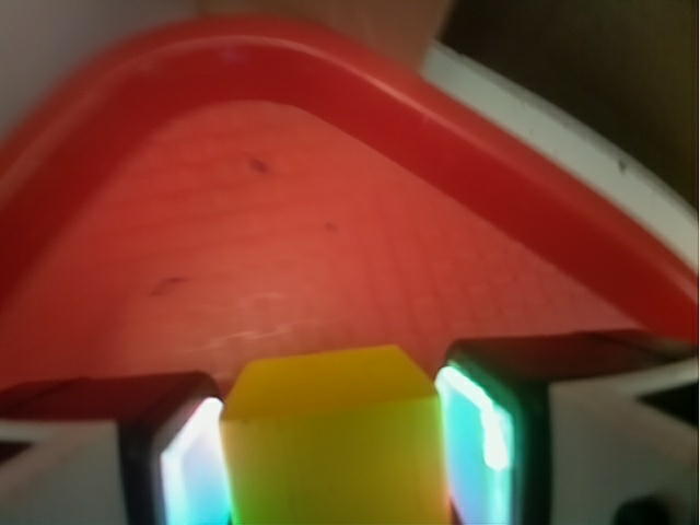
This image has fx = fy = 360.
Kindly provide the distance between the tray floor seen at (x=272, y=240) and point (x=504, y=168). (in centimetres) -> 6.3 cm
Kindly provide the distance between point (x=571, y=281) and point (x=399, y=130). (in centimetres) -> 6.7 cm
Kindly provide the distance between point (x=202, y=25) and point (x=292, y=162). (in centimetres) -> 4.3 cm
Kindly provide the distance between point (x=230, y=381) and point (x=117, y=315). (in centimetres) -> 3.2 cm
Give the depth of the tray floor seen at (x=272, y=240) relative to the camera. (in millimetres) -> 95 mm
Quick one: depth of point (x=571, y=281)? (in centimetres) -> 10.3 cm
